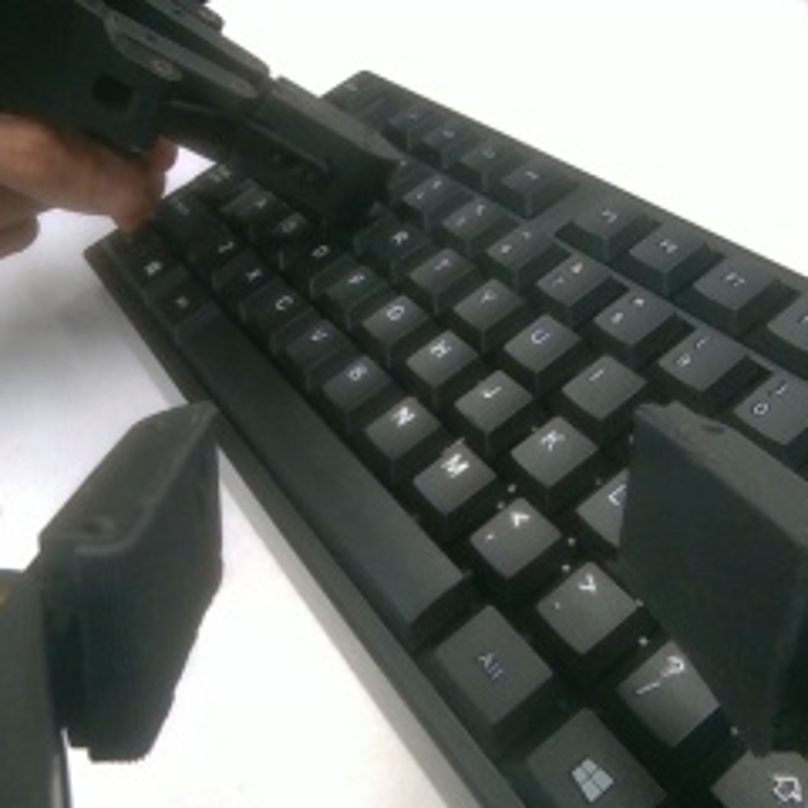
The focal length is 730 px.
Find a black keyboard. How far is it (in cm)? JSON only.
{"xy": [429, 351], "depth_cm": 17.8}
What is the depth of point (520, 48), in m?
0.299
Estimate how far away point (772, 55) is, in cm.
25.3
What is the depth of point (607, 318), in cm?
16.9
